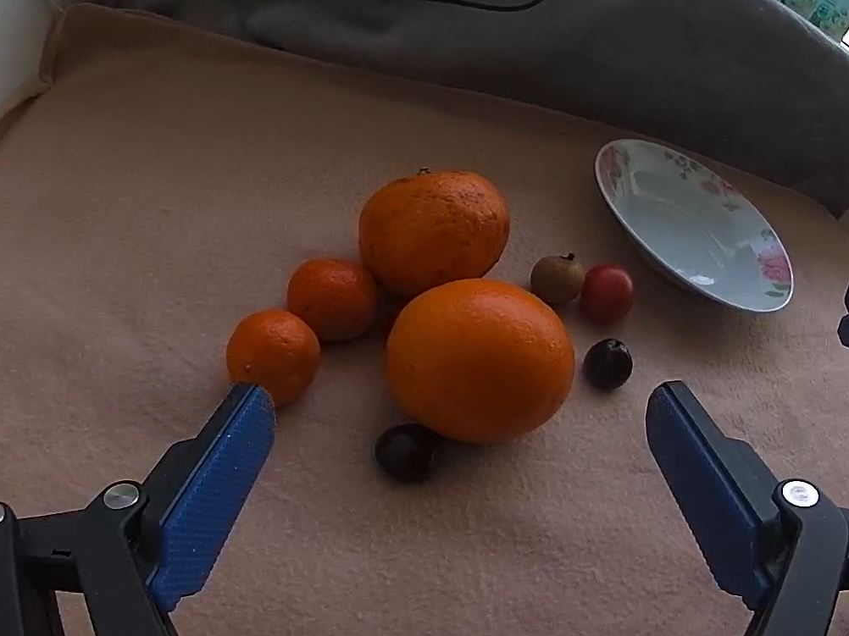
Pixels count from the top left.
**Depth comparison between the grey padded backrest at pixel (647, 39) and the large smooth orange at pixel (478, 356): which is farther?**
the grey padded backrest

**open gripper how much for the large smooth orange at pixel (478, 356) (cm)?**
7.1 centimetres

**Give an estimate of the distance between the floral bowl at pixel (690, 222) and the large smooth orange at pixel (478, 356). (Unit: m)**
0.288 metres

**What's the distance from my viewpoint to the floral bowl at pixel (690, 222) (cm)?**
39.4 centimetres

